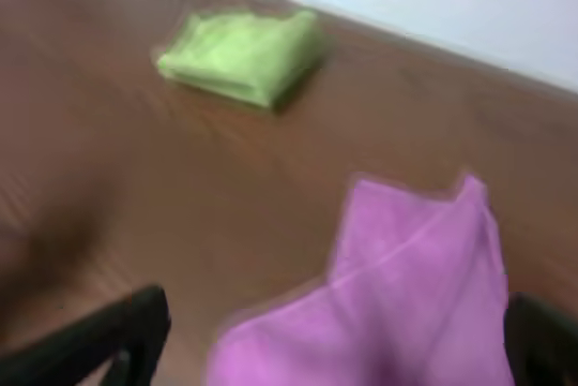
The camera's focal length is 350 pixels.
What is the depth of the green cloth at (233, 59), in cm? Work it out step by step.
True span ~ 21.2 cm
Opposite edges: (157, 61), (318, 58)
Span in the image = sqrt((318 - 157)**2 + (61 - 58)**2) = 161 px
Distance = focal length * true span / span in the image = 350 * 21.2 / 161 = 46.1 cm
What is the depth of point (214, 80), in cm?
41.8
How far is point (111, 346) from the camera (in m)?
0.072
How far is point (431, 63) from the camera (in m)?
0.524
